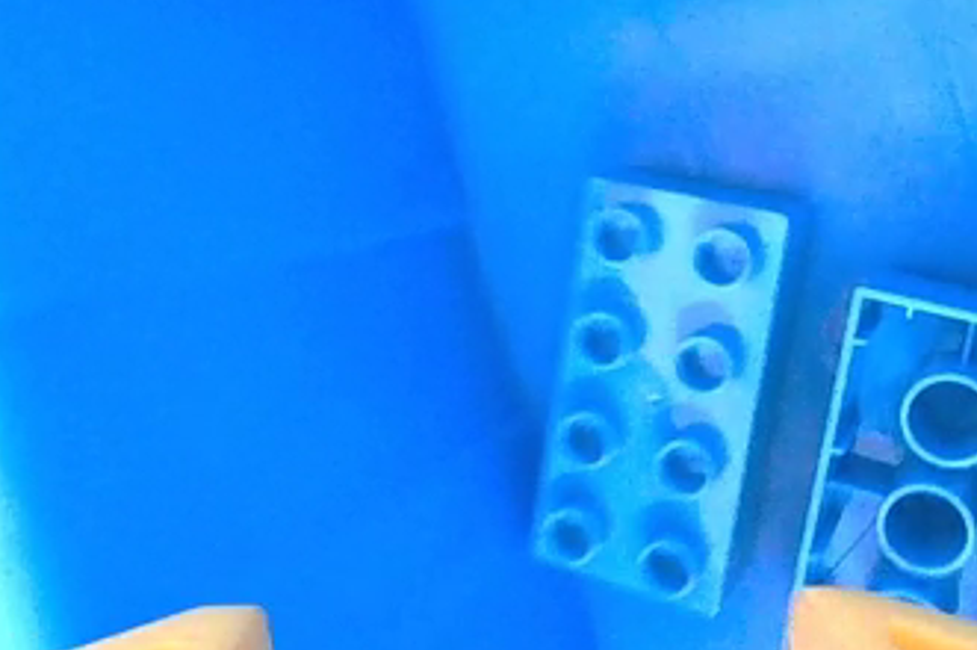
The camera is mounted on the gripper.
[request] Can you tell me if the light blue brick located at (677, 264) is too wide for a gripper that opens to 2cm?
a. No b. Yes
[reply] b. Yes
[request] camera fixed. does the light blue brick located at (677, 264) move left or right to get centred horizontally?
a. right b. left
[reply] b. left
